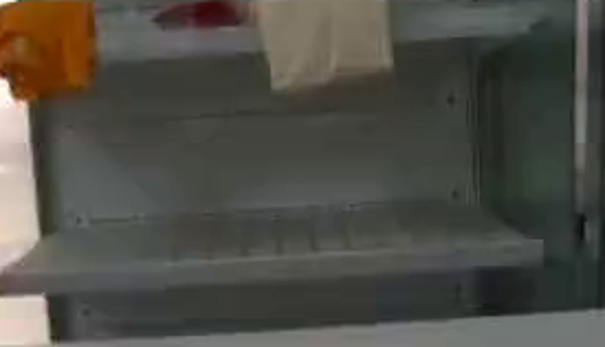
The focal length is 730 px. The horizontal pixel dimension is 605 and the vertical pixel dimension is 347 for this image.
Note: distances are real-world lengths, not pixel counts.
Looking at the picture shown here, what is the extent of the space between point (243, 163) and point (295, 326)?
360 mm

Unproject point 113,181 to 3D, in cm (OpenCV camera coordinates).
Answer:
(-39.7, 1.8, 152.3)

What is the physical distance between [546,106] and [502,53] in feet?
0.819

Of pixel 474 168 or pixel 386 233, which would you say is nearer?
pixel 386 233

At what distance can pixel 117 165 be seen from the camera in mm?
1519

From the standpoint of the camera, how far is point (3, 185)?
172.5cm

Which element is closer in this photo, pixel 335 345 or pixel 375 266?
pixel 335 345

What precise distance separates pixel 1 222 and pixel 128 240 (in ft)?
1.866

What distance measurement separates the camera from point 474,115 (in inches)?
59.39

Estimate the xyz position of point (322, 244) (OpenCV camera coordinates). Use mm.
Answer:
(32, 122, 1225)

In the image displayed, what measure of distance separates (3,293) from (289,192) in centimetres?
60.7

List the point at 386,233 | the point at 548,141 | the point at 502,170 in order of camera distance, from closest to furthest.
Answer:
1. the point at 548,141
2. the point at 386,233
3. the point at 502,170

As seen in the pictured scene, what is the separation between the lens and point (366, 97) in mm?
1505

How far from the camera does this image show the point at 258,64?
1.490 meters

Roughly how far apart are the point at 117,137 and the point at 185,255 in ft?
1.355

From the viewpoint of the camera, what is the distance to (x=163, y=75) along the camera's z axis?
1.496m

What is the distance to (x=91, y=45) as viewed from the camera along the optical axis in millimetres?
1131

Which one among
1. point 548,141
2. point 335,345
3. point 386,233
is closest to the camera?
point 335,345

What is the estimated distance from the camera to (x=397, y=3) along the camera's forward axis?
1.520m

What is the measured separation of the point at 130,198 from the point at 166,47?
18.80 inches

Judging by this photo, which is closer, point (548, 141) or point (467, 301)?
point (548, 141)

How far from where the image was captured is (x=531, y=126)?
1.245 metres

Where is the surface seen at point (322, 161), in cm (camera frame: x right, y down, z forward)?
(4.0, -2.2, 151.9)
